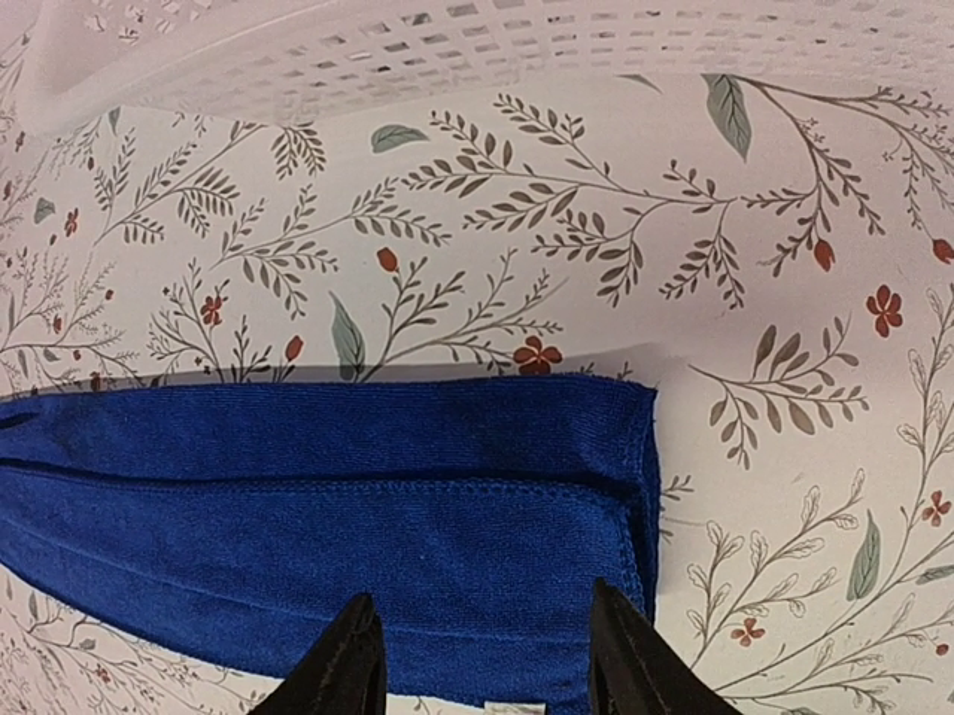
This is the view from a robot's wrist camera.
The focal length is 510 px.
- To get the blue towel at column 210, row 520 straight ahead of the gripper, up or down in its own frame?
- It's down in the gripper's frame.
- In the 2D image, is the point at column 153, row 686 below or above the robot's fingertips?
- In the 2D image, the point at column 153, row 686 is below the robot's fingertips.
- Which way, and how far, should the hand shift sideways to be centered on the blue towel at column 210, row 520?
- 116 mm to the left.
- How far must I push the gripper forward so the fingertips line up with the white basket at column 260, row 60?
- I'd say 66 mm.
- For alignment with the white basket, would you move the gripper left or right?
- I'd say left.
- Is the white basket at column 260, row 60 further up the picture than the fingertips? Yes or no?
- Yes.
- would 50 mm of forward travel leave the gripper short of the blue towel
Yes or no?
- yes
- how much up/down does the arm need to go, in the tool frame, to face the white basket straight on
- About 110 mm up.
